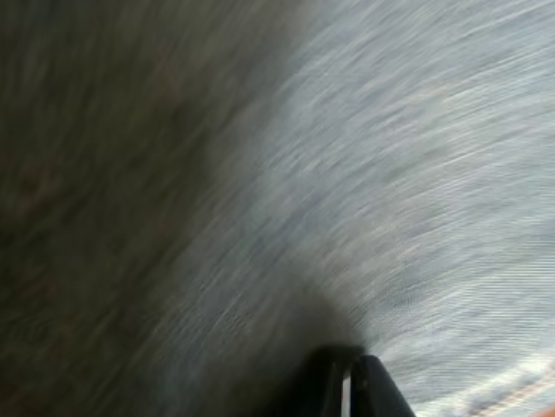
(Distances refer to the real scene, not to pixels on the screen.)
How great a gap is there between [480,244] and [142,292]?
74 mm

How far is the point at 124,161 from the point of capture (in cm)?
7.7

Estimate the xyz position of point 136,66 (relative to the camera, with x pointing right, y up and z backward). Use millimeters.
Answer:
(-20, 20, -72)

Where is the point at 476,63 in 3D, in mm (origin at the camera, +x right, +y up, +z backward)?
(39, 28, -90)

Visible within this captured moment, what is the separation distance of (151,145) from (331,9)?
0.116 ft

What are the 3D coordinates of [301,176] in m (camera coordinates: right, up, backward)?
(0.005, 0.006, -0.087)

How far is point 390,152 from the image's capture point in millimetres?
91

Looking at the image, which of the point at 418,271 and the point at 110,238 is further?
the point at 418,271

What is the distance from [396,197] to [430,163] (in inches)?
0.39

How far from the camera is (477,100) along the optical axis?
9.3cm

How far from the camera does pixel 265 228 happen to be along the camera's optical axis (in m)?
0.090

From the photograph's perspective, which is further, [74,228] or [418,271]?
[418,271]

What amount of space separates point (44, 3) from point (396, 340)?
0.094 metres

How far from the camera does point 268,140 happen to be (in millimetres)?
83

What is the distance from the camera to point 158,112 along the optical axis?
0.248ft

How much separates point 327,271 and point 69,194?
0.048 meters

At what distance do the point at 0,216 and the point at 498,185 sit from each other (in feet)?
0.307

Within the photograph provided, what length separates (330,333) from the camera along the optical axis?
0.105 meters

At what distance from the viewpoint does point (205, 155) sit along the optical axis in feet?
0.264

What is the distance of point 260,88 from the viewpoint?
0.079 meters
